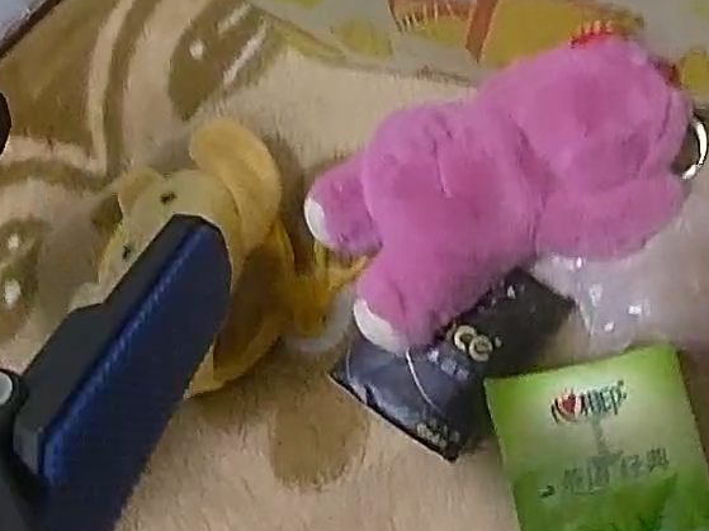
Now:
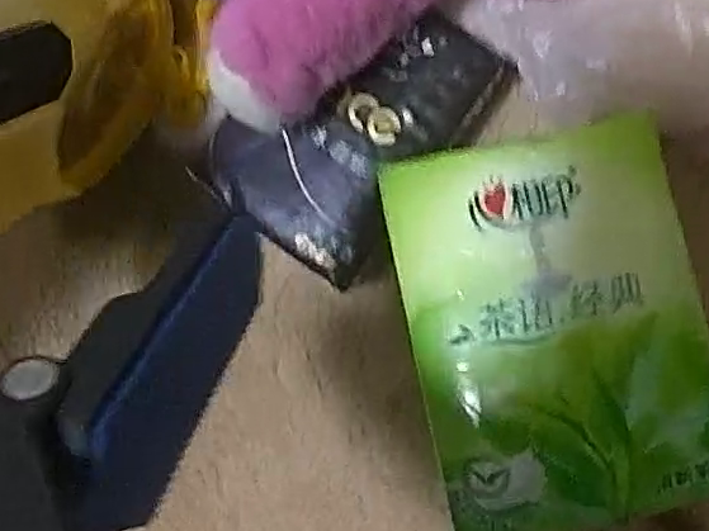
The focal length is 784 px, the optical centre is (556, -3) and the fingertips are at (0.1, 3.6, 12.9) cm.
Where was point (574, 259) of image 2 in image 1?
[622, 440]
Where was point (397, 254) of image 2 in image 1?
[501, 441]
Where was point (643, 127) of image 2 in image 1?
[667, 351]
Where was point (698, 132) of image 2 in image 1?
[705, 350]
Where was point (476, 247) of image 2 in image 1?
[556, 435]
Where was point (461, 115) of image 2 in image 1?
[535, 339]
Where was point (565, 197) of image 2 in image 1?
[615, 400]
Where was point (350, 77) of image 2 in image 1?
[458, 316]
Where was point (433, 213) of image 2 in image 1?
[526, 413]
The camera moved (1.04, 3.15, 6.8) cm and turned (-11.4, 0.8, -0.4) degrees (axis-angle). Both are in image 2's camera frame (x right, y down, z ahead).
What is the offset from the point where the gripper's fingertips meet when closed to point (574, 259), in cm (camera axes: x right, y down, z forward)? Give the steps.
Same point in image 1: (622, 440)
Lens distortion: too large to triangulate
Depth ≈ 12.8 cm
Right of the camera = (x − centre x) × depth ÷ focal length = (574 − 556) × 12.8 ÷ 784 = 0.3 cm
Down from the camera = (y − centre y) × depth ÷ focal length = (259 − (-3)) × 12.8 ÷ 784 = 4.3 cm
Offset = (right, down, depth) − fingertips = (0.3, 4.3, 12.8) − (0.1, 3.6, 12.9) = (0.2, 0.7, -0.1) cm
Between the fingers? yes
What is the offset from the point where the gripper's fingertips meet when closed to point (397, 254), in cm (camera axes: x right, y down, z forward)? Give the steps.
Same point in image 1: (501, 441)
Lens distortion: noticeable, but triangulation still works here
Corrected for the turn = (501, 441) rotated by (11.4, -0.8, 0.4) degrees = (493, 254)
Parallax in x = 493 − 397 = 96 px
Pixels from centre = 493 − 556 = -63 px
Depth = (focal length × move right − pixels from centre × move ahead) ÷ parallax = (784 × 1.04 − (-63) × 6.8) ÷ 96 = (815.36 − (-428.4)) ÷ 96 = 1243.76 ÷ 96 = 13.0 cm
Right of the camera ≈ -2.8 cm
Down from the camera ≈ 4.5 cm
Offset = (right, down, depth) − fingertips = (-2.8, 4.5, 13.0) − (0.1, 3.6, 12.9) = (-2.9, 0.9, 0.1) cm
Between the fingers? maybe
